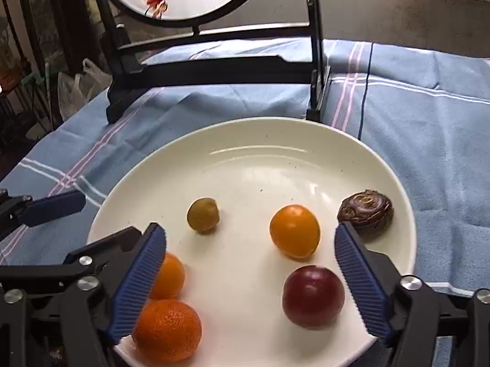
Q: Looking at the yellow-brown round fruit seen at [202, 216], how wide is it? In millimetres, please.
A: 26
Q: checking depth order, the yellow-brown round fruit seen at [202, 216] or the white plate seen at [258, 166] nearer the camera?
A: yellow-brown round fruit
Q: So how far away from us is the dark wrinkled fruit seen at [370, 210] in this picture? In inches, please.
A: 7.3
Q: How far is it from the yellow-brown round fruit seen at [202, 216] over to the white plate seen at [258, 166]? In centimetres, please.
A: 8.5
